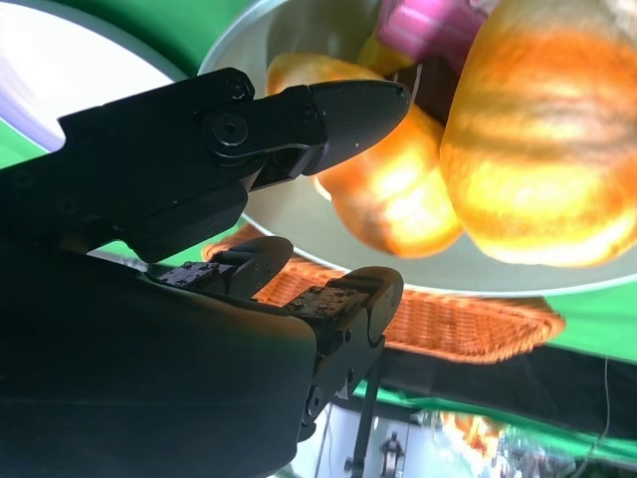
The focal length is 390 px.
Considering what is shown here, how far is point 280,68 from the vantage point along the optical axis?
0.438ft

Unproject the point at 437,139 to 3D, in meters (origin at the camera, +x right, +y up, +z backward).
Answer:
(0.043, 0.037, -0.146)

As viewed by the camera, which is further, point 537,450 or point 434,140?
point 537,450

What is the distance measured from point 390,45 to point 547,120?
0.088 meters

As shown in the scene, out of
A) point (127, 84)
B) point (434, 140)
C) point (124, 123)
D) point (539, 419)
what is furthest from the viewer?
point (539, 419)

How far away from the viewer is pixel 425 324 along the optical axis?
436mm

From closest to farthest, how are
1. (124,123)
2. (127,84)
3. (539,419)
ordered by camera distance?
(124,123) → (127,84) → (539,419)

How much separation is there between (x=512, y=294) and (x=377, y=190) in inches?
5.08

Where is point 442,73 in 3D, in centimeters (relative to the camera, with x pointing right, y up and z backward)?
(5.2, 7.2, -16.9)

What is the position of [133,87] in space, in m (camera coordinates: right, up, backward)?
(-0.130, 0.103, -0.261)

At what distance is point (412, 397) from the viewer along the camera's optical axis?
862 mm

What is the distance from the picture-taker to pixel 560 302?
16.81 inches

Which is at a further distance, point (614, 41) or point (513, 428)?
point (513, 428)

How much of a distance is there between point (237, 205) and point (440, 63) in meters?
0.131

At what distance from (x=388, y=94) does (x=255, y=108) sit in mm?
42

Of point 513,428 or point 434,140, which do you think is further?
point 513,428

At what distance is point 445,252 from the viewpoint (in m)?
0.243

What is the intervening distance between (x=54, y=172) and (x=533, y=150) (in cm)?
11.8

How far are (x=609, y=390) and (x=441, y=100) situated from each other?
930mm

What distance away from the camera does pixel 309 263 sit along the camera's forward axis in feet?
0.919

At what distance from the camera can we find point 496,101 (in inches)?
4.62

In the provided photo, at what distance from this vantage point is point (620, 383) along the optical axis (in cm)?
81.3

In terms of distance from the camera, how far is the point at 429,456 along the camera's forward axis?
1.699 meters
